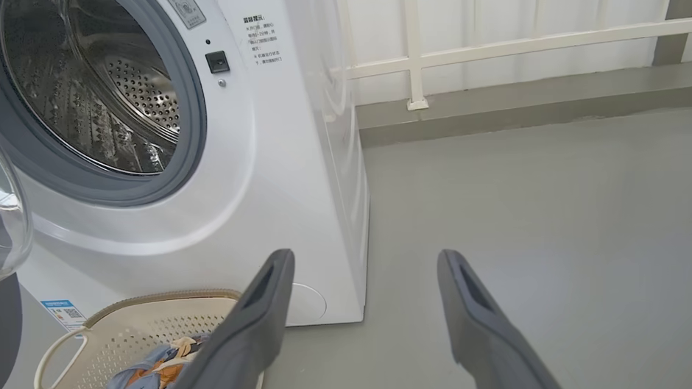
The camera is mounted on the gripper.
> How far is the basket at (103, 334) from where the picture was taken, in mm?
561 millimeters.
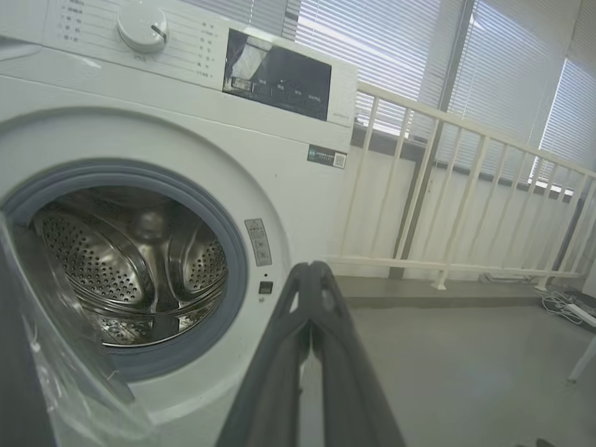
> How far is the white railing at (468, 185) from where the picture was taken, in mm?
1501 millimeters.
